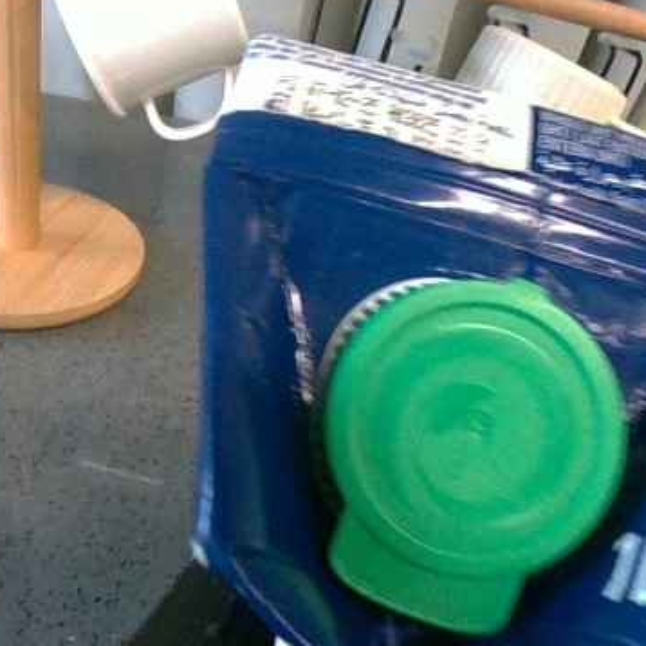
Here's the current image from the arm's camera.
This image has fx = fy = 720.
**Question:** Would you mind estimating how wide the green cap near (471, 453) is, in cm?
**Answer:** ~2.9 centimeters

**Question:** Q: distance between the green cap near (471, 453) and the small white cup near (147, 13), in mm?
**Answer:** ~270 millimeters

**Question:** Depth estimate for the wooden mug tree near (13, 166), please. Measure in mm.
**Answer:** ~334 millimeters

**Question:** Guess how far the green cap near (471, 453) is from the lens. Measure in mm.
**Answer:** ~70 millimeters

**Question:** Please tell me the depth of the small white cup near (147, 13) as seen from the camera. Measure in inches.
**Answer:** ~11.2 inches

